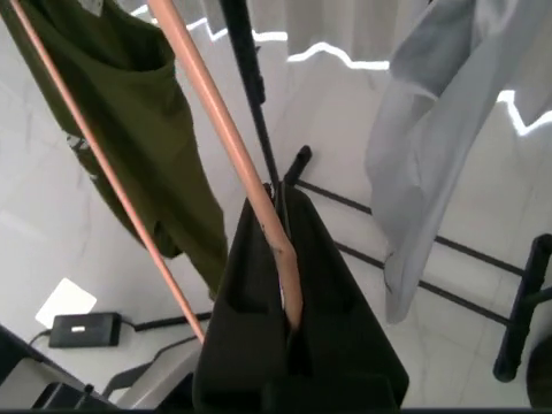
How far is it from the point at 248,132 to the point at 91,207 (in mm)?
620

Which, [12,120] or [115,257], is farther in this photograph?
[12,120]

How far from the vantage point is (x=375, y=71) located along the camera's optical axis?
4.596 feet

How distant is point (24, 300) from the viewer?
1106mm

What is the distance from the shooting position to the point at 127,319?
1067mm

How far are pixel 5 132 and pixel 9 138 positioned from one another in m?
0.044

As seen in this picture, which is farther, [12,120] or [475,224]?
[12,120]

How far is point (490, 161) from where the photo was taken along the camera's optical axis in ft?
3.981

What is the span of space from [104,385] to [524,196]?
1.342m

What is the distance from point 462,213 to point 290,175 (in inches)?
20.77

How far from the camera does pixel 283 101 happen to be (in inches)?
54.38

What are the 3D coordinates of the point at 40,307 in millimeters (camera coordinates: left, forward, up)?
(744, 1094, -319)

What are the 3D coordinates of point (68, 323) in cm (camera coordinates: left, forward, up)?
(62.3, 104.6, -35.1)

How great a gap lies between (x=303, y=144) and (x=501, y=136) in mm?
640

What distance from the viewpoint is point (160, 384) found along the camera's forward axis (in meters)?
0.763

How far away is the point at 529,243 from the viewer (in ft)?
3.567

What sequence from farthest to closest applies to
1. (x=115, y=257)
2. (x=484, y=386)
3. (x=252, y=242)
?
(x=115, y=257)
(x=484, y=386)
(x=252, y=242)

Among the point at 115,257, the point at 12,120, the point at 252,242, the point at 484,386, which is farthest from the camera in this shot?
the point at 12,120

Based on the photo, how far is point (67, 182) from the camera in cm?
130.0

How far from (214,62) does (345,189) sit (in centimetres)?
77.8

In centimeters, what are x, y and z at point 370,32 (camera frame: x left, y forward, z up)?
(-32.1, 128.6, 59.6)

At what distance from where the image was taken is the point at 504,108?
1285 mm
